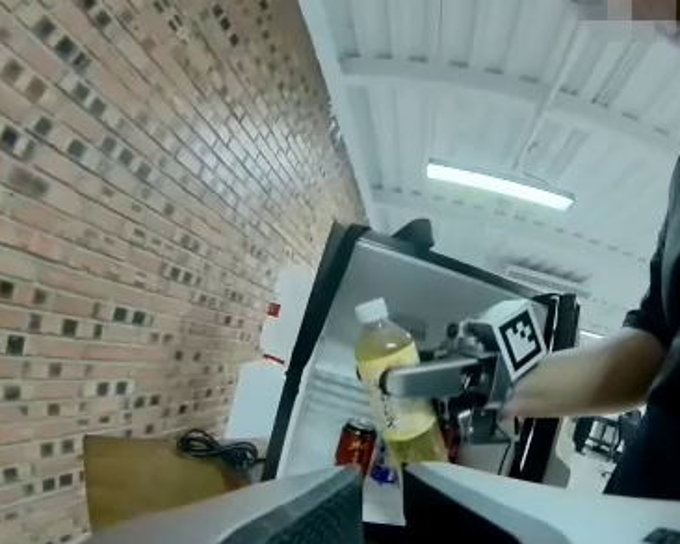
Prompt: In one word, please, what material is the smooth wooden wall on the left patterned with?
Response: Brick

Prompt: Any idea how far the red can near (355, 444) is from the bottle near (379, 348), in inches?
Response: ~11.9 in

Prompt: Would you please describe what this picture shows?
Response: A gripper with a black-and-white square marker holds a bottle of yellow liquid at an open container with a red can inside, beside a brick wall and under a white ceiling.

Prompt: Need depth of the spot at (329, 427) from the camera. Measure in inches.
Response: ~21.5 in

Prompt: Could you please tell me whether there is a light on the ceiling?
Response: Yes, a long light is lit on the ceiling.

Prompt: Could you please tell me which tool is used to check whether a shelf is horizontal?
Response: A spirit level

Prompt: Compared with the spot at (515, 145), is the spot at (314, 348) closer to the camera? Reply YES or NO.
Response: YES

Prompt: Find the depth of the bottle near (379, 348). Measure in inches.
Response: ~9.6 in

